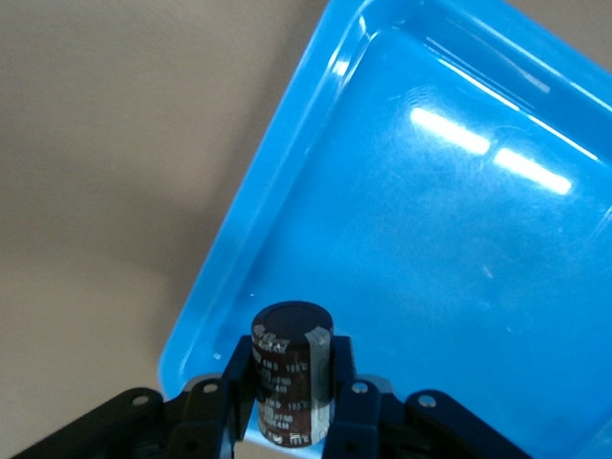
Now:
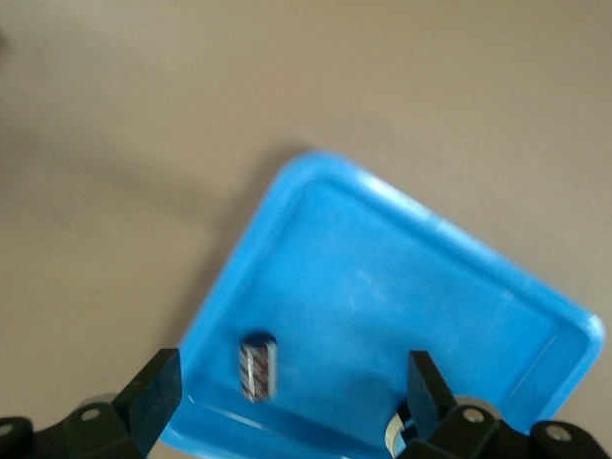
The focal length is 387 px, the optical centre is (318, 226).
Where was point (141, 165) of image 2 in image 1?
[118, 0]
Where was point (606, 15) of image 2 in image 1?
out of view
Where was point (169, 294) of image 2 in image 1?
[176, 205]
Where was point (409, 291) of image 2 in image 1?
[528, 199]
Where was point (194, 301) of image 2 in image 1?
[211, 215]
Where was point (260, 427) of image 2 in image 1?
hidden
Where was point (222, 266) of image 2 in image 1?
[248, 162]
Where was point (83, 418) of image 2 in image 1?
on the gripper
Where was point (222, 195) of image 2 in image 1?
[242, 47]
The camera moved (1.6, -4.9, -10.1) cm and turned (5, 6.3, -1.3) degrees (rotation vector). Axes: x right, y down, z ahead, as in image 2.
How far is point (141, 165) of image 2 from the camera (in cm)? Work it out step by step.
Match in image 1: (118, 0)
Lens distortion: small
Corrected for the turn = (118, 0) rotated by (-5, -6.3, 1.3) degrees = (77, 26)
Disparity in y = 26 - 165 = -139 px
Pixels from centre = 26 - 226 = -200 px
Depth = (focal length * move down - pixels from centre * move ahead) / disparity = (387 * (-4.9) - (-200) * (-10.1)) / (-139) = (-1896.3 - 2020) / (-139) = -3916.3 / (-139) = 28.2 cm
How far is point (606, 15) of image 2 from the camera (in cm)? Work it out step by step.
Match in image 1: out of view, so can't triangulate
Depth: about 29.9 cm
